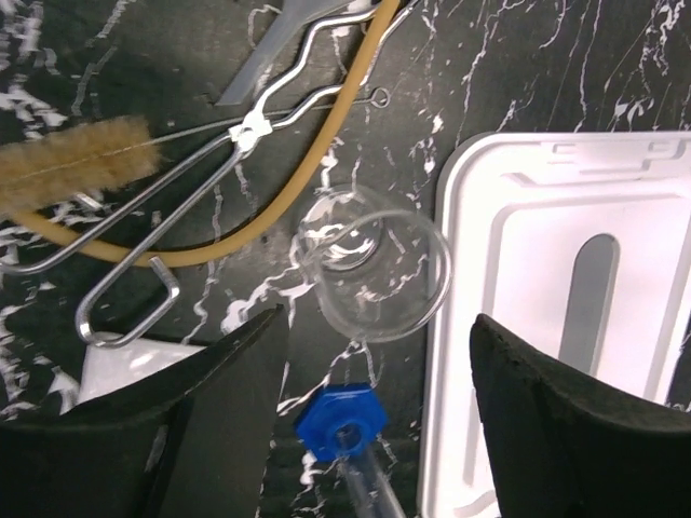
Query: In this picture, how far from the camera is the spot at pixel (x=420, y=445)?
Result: The spot at pixel (x=420, y=445) sits about 31.9 cm away.
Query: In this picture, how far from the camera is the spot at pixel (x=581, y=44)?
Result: The spot at pixel (x=581, y=44) sits about 25.1 cm away.
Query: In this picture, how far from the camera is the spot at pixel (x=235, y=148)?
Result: The spot at pixel (x=235, y=148) sits about 21.9 cm away.
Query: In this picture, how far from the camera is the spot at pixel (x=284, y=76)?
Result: The spot at pixel (x=284, y=76) sits about 21.4 cm away.
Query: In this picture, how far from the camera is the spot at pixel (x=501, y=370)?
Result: The spot at pixel (x=501, y=370) sits about 10.7 cm away.
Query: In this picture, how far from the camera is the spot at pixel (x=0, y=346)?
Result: The spot at pixel (x=0, y=346) sits about 22.4 cm away.
